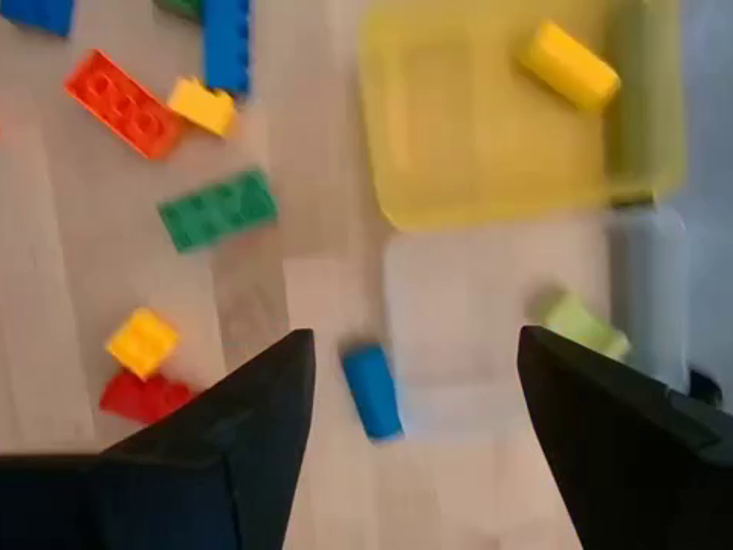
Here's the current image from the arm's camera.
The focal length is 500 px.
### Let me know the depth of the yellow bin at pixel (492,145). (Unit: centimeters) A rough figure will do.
34 centimeters.

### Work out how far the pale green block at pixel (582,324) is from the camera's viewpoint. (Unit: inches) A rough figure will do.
14 inches.

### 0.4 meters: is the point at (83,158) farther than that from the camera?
No.

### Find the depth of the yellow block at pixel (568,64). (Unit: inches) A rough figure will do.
12 inches.

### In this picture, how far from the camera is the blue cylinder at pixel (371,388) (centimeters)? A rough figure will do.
33 centimeters.

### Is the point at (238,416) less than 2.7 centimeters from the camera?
No.

